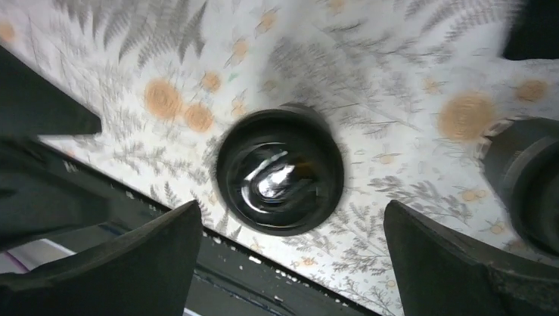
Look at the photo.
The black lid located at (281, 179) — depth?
Estimated at 19.9 centimetres.
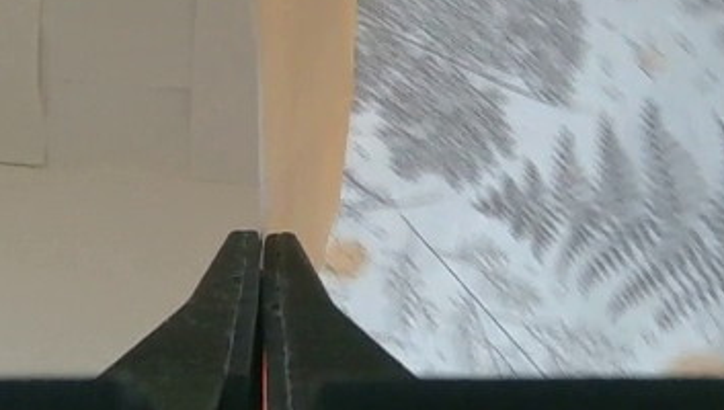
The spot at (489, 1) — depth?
Estimated at 37.7 centimetres.
